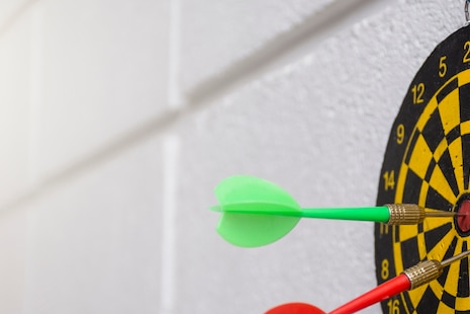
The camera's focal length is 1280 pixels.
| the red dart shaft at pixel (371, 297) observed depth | 50.5 cm. |
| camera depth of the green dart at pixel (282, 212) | 51.6 cm. |
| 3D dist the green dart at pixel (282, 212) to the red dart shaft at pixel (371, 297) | 5.0 cm. |
